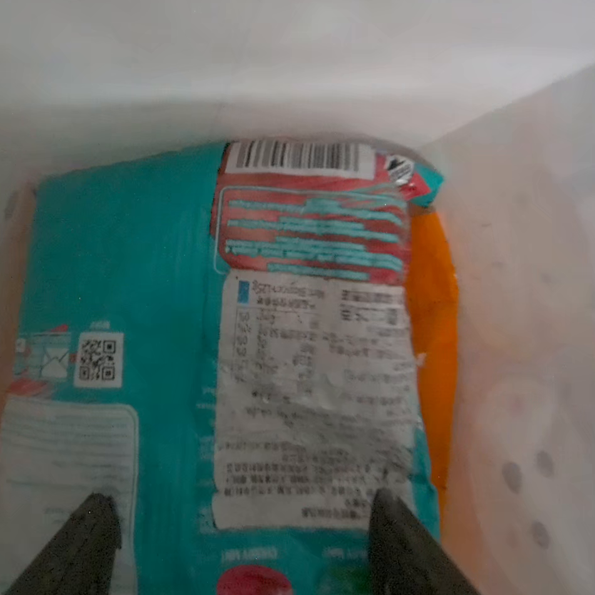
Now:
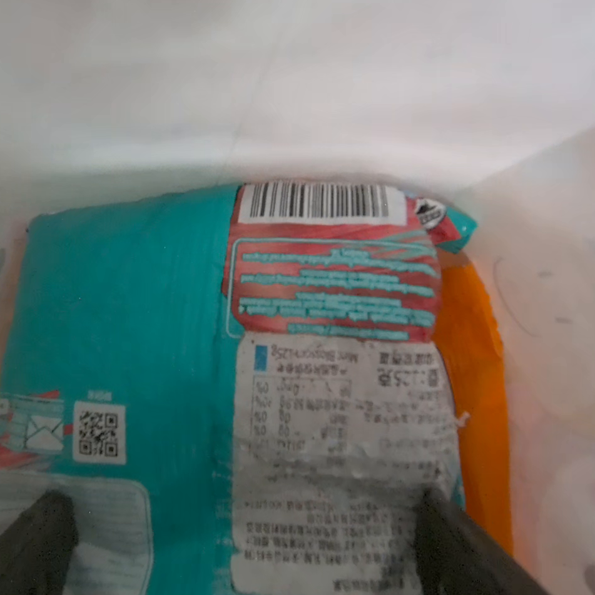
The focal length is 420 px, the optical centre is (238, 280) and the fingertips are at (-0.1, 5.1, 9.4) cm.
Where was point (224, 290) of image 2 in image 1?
[212, 232]
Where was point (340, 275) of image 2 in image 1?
[313, 222]
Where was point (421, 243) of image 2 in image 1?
[386, 195]
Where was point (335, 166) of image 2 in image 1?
[314, 126]
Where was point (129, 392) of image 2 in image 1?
[127, 321]
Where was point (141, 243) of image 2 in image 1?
[139, 192]
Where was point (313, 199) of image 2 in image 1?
[293, 152]
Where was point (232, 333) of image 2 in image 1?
[218, 269]
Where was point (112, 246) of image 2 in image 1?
[114, 196]
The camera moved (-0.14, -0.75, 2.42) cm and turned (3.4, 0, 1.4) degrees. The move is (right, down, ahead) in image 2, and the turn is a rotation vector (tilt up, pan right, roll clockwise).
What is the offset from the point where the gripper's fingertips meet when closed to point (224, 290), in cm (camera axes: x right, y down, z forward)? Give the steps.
In image 1: (212, 232)
Lens distortion: small, but non-square pixels can throw off triangulation
Estimated depth ~ 9.1 cm
Right of the camera = (x - centre x) * depth / focal length = (224 - 238) * 9.1 / 420 = -0.3 cm
Down from the camera = (y - centre y) * depth / focal length = (290 - 280) * 9.1 / 420 = 0.2 cm
Offset = (right, down, depth) - fingertips = (-0.3, 0.2, 9.1) - (-0.1, 5.1, 9.4) = (-0.2, -4.9, -0.3) cm
Would closing now pinch that exact spot? no
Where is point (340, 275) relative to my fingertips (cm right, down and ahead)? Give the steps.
In image 1: (313, 222)
Lens distortion: small, but non-square pixels can throw off triangulation
Estimated depth ~ 9.1 cm
Right of the camera = (x - centre x) * depth / focal length = (340 - 238) * 9.1 / 420 = 2.2 cm
Down from the camera = (y - centre y) * depth / focal length = (275 - 280) * 9.1 / 420 = -0.1 cm
Offset = (right, down, depth) - fingertips = (2.2, -0.1, 9.1) - (-0.1, 5.1, 9.4) = (2.3, -5.2, -0.3) cm
Would closing now pinch that exact spot? no
